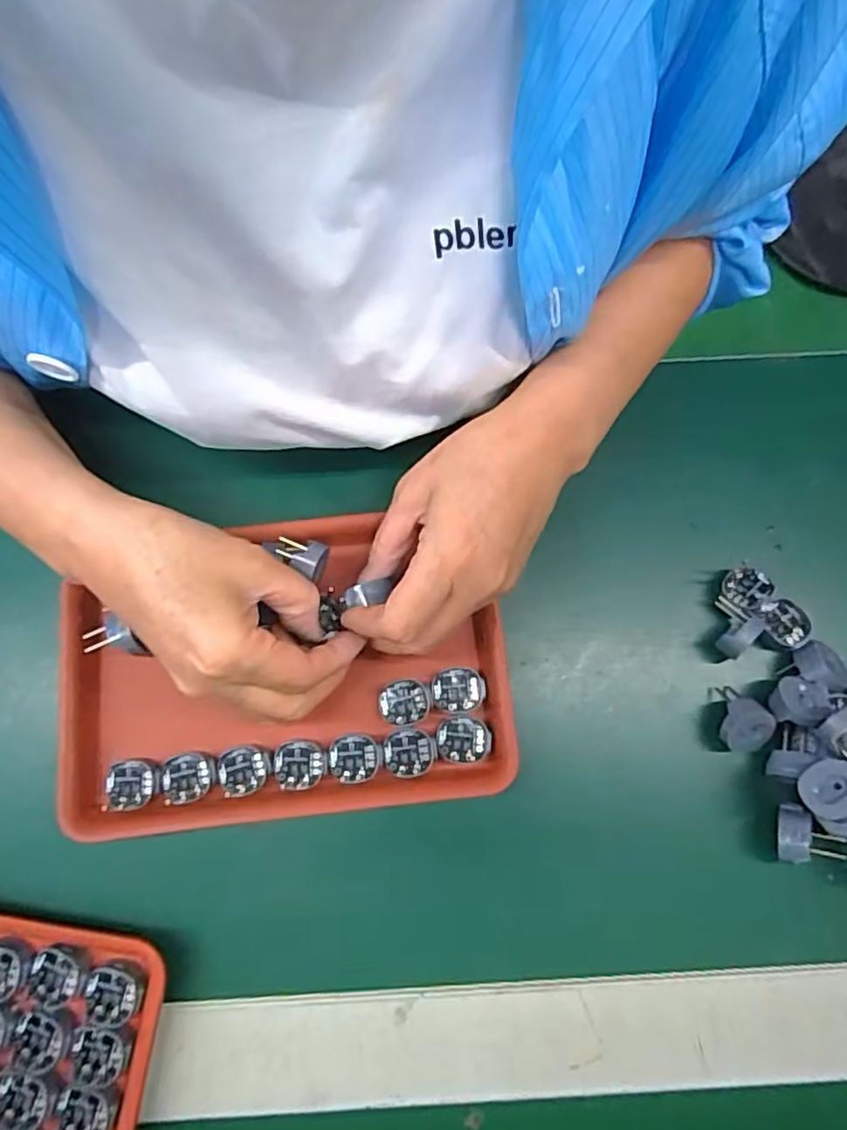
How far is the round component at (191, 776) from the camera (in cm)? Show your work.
Edge pixels: (160, 779), (216, 779)
True size ≈ 2.9 cm
Apparent size = 216 − 160 = 56 px
Focal length ≈ 630 px
Distance from the camera = focal length × true size ÷ apparent size = 630 × 2.9 ÷ 56 = 32.6 cm
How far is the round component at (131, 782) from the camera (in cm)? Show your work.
Edge pixels: (104, 784), (157, 784)
True size ≈ 2.9 cm
Apparent size = 157 − 104 = 53 px
Distance from the camera = focal length × true size ÷ apparent size = 630 × 2.9 ÷ 53 = 34.5 cm
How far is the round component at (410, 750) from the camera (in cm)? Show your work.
Edge pixels: (383, 753), (436, 753)
True size ≈ 2.9 cm
Apparent size = 436 − 383 = 53 px
Distance from the camera = focal length × true size ÷ apparent size = 630 × 2.9 ÷ 53 = 34.5 cm
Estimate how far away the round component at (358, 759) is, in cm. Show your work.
Edge pixels: (328, 759), (382, 759)
True size ≈ 2.9 cm
Apparent size = 382 − 328 = 54 px
Distance from the camera = focal length × true size ÷ apparent size = 630 × 2.9 ÷ 54 = 33.8 cm
